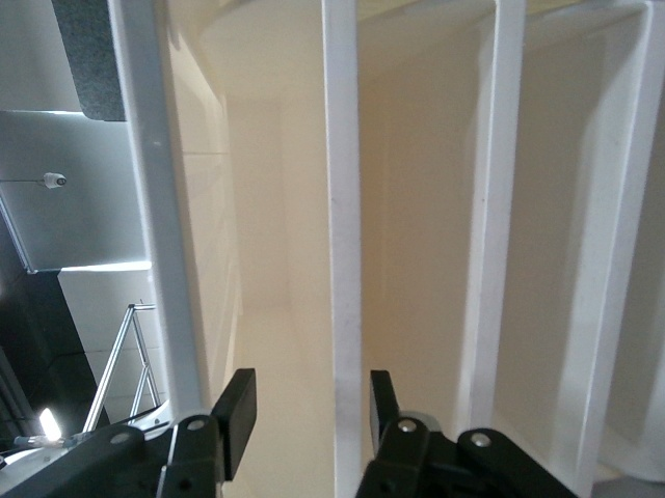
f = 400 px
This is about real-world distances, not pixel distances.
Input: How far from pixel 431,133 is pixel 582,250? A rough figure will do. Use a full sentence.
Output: Pixel 582,250 and pixel 431,133 are 10 cm apart.
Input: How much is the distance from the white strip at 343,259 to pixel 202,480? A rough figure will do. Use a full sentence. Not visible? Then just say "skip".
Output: A straight line from the white strip at 343,259 to pixel 202,480 would be 8 cm long.
